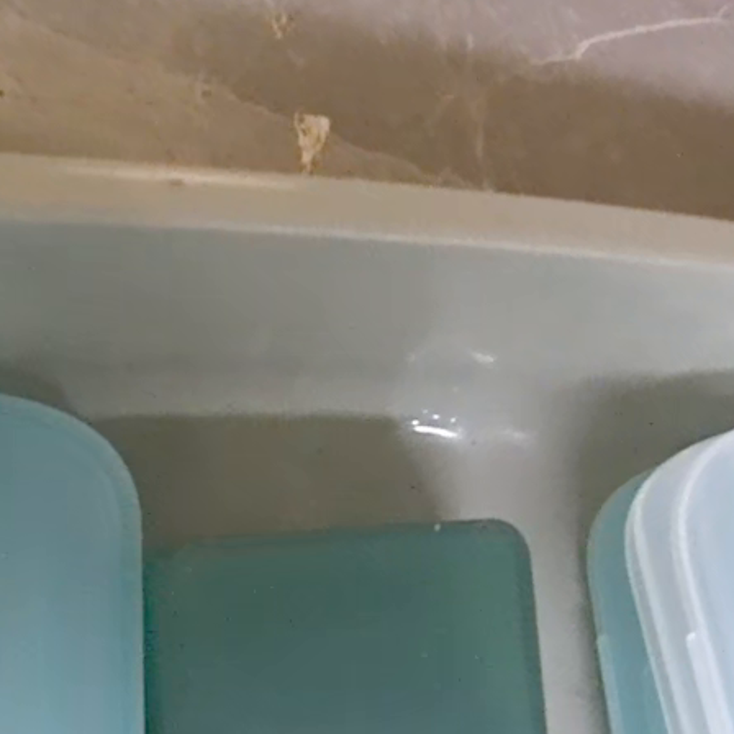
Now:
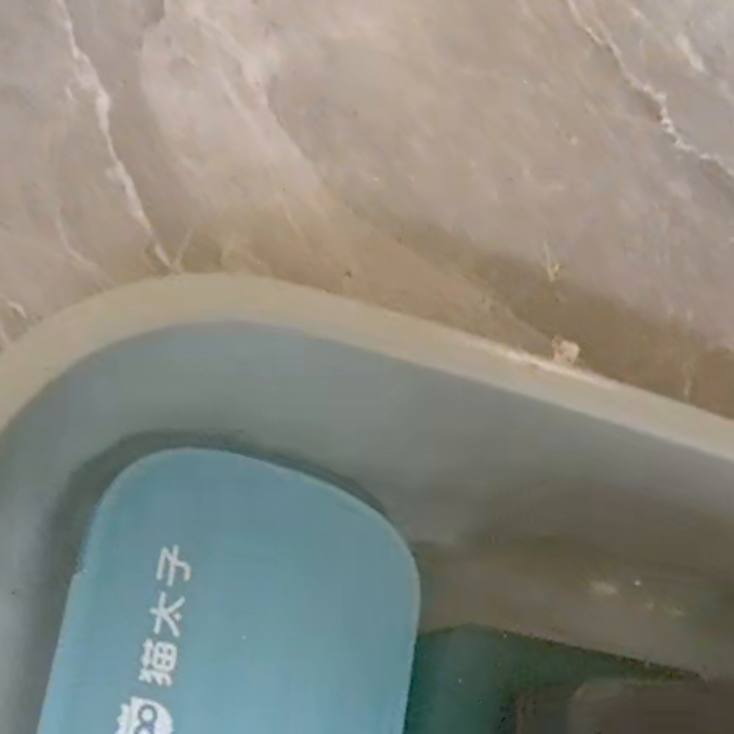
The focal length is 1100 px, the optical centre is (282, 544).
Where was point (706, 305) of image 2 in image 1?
[489, 24]
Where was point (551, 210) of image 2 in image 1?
out of view
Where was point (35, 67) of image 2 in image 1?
out of view
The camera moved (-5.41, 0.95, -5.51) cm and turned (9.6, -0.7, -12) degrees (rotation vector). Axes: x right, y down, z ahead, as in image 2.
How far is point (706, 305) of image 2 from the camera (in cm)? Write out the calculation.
Same point in image 1: (489, 24)
Lens distortion: small, but non-square pixels can throw off triangulation
Depth by eye ≈ 31.2 cm
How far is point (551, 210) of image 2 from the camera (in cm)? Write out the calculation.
Same point in image 1: out of view, so can't triangulate
Depth by eye ≈ 30.1 cm
